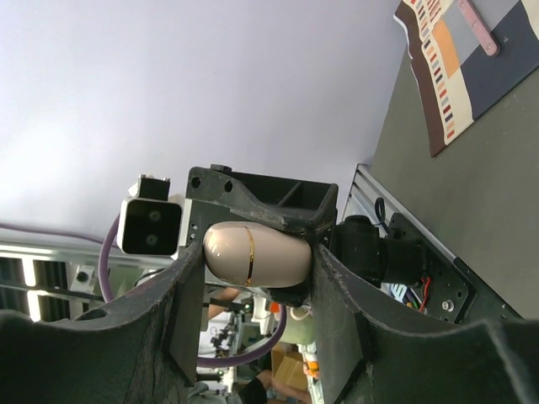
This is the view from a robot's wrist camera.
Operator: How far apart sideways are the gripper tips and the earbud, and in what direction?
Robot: Left 0.4 cm.
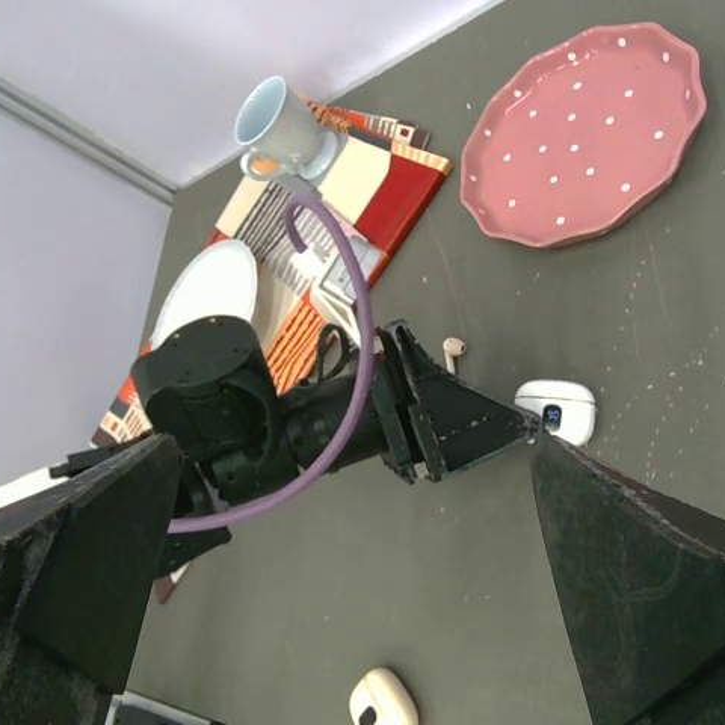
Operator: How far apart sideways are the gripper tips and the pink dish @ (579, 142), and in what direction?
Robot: Right 17.3 cm.
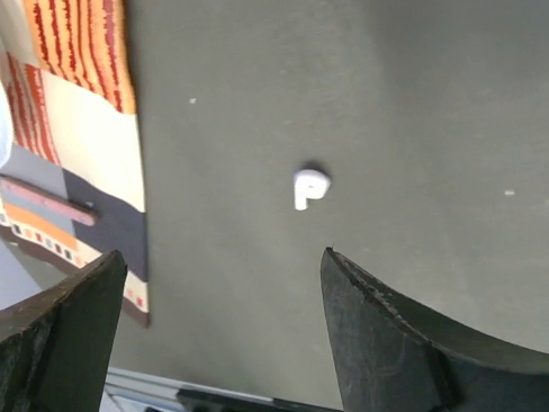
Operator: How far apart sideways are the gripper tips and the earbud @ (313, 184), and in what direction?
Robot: Right 4.6 cm.
